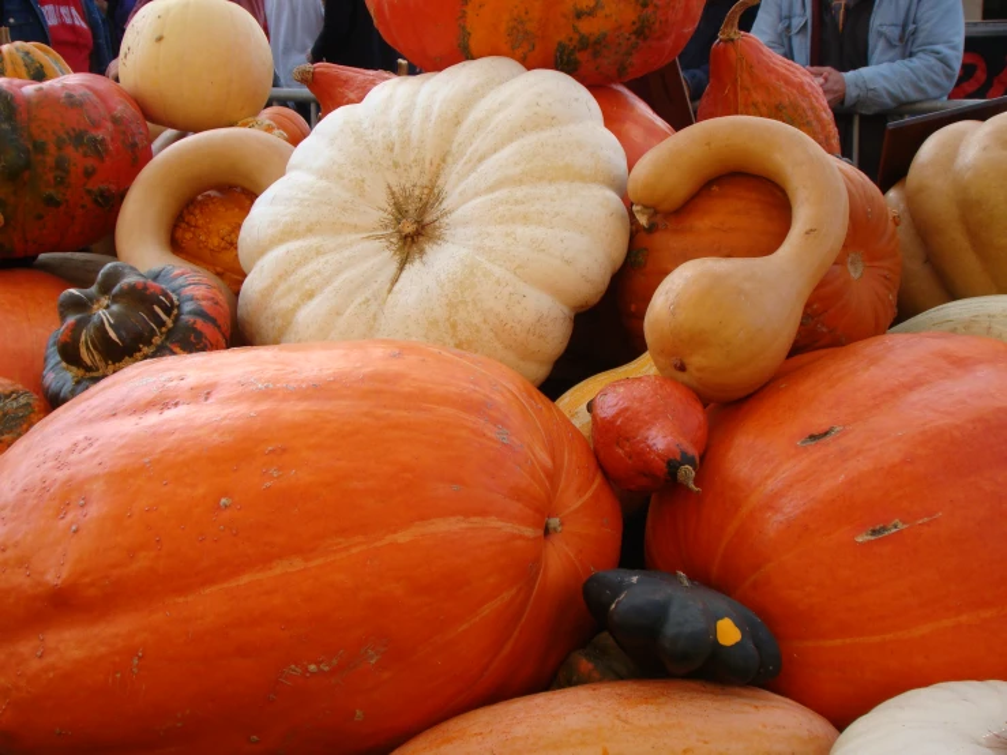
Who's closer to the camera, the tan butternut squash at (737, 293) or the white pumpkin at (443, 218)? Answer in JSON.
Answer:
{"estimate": "tan butternut squash"}
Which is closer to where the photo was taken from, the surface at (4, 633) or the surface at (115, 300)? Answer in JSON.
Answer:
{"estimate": "surface at (4, 633)"}
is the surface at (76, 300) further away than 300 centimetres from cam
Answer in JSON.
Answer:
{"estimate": false}
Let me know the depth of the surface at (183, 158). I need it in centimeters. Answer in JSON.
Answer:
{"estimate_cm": 139.9}
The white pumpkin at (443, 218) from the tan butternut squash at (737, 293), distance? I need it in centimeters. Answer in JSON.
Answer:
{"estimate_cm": 34.2}
